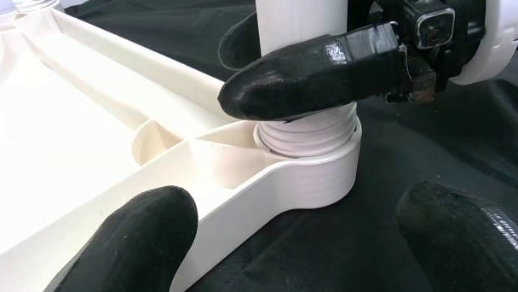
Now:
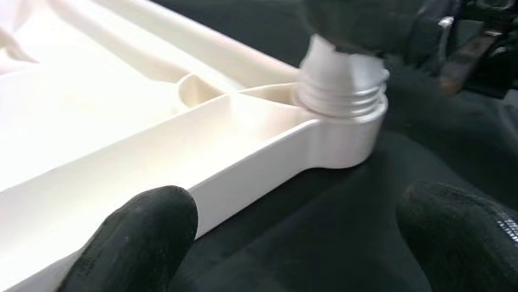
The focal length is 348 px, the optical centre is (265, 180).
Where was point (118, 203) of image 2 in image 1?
hidden
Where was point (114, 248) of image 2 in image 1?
on the gripper
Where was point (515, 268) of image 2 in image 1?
on the gripper
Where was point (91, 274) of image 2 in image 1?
on the gripper
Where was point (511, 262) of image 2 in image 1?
on the gripper
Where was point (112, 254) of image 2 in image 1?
on the gripper
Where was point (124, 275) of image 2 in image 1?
on the gripper
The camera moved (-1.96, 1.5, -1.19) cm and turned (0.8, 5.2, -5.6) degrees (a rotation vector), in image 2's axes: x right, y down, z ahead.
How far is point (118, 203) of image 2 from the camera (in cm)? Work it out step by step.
Same point in image 1: hidden, so can't triangulate
Depth by eye ≈ 8.8 cm
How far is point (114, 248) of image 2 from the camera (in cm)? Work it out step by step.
Same point in image 1: it moves with the camera, so can't triangulate
Depth by eye ≈ 5.5 cm
